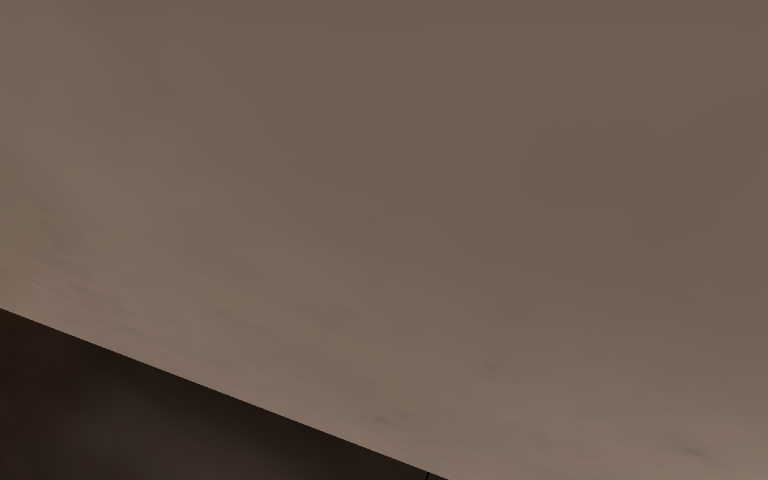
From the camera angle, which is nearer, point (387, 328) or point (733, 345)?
point (733, 345)

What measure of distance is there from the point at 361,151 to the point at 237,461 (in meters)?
1.111

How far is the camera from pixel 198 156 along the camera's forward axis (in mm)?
187

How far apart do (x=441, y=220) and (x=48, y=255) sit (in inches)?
11.52

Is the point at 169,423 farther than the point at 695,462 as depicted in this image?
Yes

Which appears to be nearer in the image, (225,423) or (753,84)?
(753,84)

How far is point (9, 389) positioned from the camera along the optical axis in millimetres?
1111

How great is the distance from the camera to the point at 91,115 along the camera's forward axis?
18.8 cm

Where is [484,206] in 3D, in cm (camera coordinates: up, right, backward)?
(1.0, 3.1, -15.9)

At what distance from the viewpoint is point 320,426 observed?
49.1cm

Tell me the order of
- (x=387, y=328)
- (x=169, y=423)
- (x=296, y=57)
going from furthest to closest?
(x=169, y=423) → (x=387, y=328) → (x=296, y=57)

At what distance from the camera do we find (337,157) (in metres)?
0.163

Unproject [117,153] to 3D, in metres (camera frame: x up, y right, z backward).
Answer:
(0.035, -0.107, -0.204)

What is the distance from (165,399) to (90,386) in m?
0.167

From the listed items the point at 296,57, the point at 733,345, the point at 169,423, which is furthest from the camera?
the point at 169,423

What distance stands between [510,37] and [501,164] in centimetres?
3.9

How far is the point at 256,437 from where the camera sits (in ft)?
3.700

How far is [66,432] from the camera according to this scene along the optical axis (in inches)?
42.63

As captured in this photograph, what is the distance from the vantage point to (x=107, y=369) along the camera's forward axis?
1.160m

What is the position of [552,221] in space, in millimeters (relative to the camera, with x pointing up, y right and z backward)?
(6, 51, -154)

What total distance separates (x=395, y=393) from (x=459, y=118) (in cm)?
24.2

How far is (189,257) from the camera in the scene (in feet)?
0.869

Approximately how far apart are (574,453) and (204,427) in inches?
39.22
